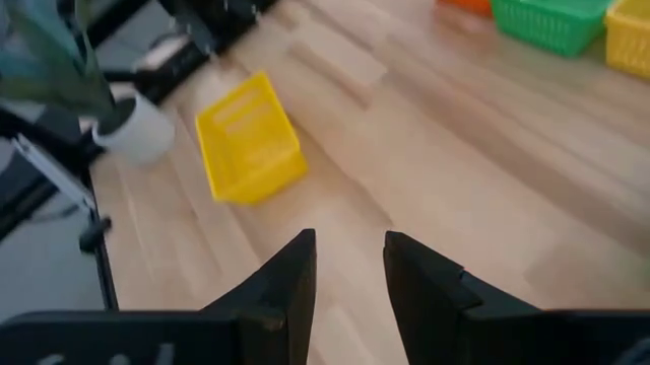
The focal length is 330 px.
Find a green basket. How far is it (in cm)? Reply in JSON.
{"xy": [559, 24], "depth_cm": 30.4}
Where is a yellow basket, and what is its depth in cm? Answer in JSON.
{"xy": [254, 160], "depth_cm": 44.2}
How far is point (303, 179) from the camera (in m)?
0.400
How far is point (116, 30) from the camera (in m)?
0.806
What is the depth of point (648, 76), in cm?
29.2
